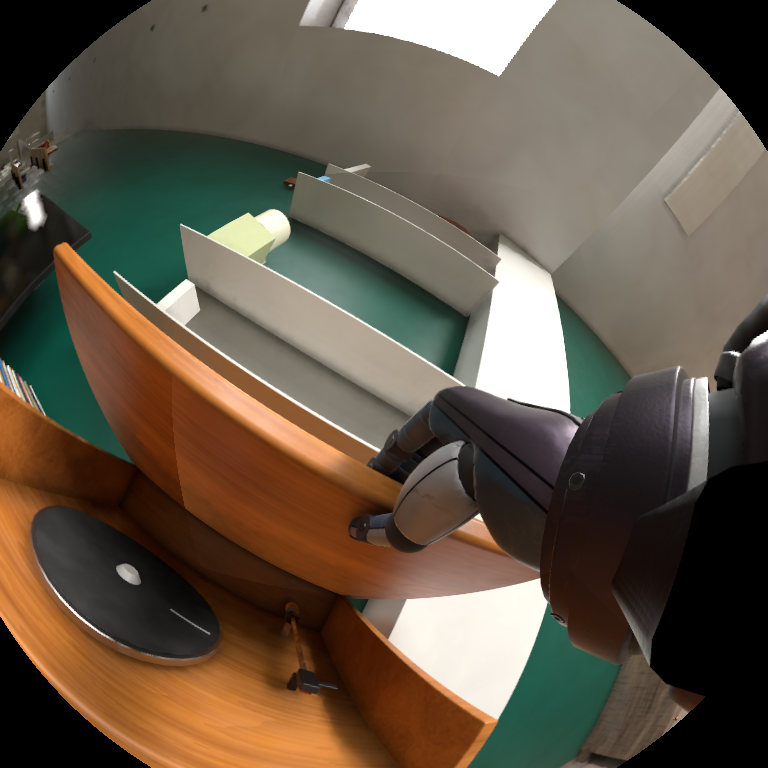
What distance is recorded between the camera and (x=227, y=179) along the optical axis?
88.6cm

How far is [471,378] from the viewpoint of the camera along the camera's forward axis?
0.648m

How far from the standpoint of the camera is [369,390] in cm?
65.1

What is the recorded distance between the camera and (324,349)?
59.4cm

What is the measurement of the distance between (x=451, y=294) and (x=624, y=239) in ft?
4.528

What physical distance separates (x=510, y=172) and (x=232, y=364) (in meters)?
1.467

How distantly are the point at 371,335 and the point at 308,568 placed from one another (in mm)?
402

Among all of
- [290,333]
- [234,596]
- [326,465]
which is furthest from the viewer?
[290,333]

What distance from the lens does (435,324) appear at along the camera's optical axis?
868mm

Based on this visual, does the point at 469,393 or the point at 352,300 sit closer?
the point at 469,393

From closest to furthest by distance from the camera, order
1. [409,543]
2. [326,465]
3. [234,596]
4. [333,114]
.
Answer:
[409,543] < [326,465] < [234,596] < [333,114]

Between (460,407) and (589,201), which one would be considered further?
(589,201)

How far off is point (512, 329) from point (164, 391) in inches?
34.34

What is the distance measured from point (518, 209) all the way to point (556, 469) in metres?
1.555

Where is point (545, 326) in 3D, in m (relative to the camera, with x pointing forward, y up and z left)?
(0.907, 0.224, -0.628)

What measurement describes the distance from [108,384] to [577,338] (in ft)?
6.297

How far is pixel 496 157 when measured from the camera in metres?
0.924

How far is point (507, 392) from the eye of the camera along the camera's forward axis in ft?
2.090

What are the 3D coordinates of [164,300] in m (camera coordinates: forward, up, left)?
(0.372, 0.156, 0.410)

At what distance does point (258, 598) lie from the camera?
33.7cm

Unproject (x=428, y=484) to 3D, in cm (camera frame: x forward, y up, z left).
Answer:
(7.6, -3.0, -1.3)

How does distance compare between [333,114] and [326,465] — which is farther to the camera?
[333,114]

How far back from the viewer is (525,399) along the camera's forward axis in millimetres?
655
